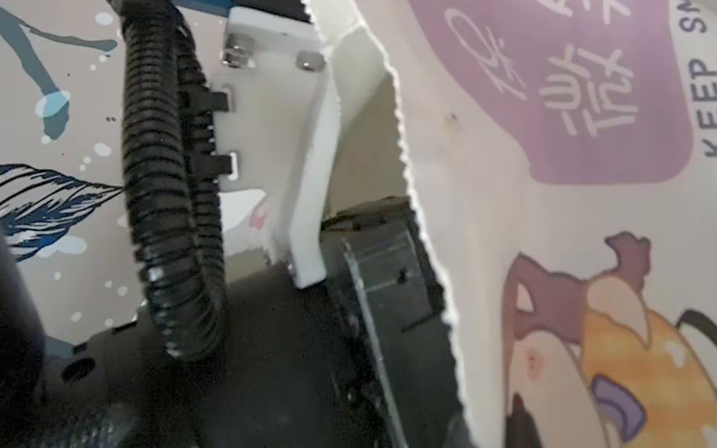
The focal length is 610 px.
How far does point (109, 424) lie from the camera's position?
0.142m

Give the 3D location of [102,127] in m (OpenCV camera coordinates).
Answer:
(-0.242, -0.095, 0.663)

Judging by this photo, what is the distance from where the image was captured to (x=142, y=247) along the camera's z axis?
0.141m

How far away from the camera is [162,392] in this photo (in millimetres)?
147

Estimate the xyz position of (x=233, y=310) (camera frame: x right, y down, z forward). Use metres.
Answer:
(-0.026, 0.017, 0.156)

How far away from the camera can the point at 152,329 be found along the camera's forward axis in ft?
0.508

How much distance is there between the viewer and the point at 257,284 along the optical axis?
0.162 meters

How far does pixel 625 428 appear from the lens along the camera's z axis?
0.105 m

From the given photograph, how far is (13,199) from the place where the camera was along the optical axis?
2.073 ft

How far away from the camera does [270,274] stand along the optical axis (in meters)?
0.164

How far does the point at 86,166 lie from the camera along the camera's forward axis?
2.173ft

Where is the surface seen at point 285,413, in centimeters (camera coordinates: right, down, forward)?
(-1.3, 3.6, 14.8)
